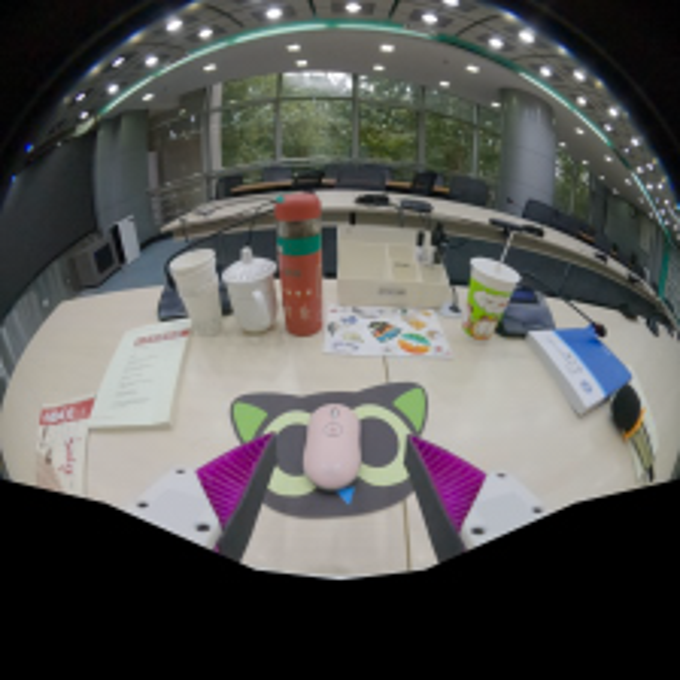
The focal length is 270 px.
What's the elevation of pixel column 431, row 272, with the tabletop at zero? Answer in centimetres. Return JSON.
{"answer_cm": 6.3}
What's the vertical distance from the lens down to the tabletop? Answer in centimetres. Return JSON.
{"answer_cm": 27.0}
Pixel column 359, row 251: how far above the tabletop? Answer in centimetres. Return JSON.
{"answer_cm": 8.3}
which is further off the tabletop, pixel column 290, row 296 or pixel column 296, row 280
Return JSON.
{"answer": "pixel column 296, row 280"}
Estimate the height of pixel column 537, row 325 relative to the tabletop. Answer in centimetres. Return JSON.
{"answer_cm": 2.1}
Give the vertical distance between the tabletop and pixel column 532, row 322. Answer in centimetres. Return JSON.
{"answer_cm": 2.5}
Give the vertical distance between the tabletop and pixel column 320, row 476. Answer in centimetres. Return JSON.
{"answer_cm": 3.1}
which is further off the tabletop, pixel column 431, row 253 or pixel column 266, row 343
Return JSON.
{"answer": "pixel column 431, row 253"}
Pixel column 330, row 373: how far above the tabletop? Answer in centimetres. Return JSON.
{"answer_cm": 0.0}
